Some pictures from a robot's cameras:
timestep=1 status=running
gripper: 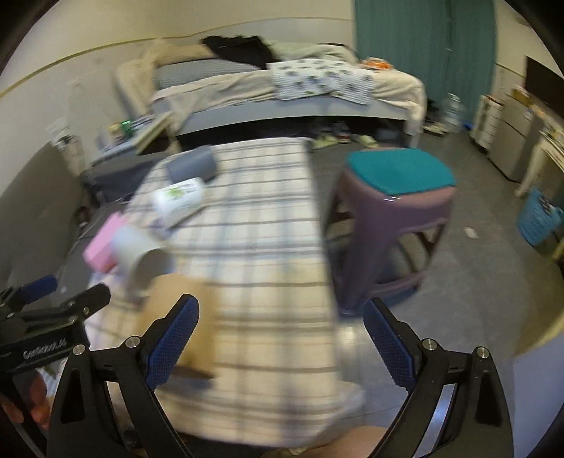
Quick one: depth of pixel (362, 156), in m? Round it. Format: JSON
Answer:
{"result_m": 0.50}
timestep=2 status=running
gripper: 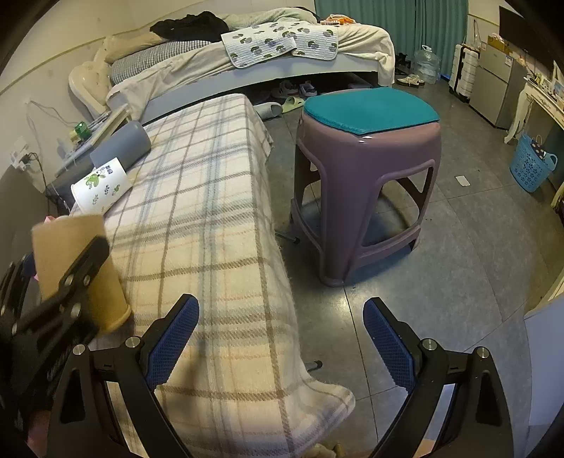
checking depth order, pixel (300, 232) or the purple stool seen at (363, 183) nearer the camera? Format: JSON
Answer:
{"result": "purple stool seen at (363, 183)"}
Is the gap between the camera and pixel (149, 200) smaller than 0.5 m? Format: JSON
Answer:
{"result": true}
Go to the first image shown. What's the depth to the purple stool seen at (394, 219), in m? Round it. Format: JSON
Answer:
{"result_m": 0.43}
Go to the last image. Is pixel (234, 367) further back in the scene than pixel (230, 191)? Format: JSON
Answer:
{"result": false}
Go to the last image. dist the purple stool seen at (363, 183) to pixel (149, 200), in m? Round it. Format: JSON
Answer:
{"result_m": 0.35}
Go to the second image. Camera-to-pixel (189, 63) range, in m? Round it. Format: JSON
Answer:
{"result_m": 0.90}
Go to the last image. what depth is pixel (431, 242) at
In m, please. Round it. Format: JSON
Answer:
{"result_m": 0.67}
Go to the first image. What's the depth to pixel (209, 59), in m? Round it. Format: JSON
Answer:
{"result_m": 1.14}
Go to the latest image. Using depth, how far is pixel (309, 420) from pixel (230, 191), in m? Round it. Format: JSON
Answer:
{"result_m": 0.22}
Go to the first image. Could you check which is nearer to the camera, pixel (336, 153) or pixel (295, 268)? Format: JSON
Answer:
{"result": "pixel (295, 268)"}
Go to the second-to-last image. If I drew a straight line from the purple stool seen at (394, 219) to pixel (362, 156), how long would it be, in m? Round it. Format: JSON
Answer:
{"result_m": 0.19}
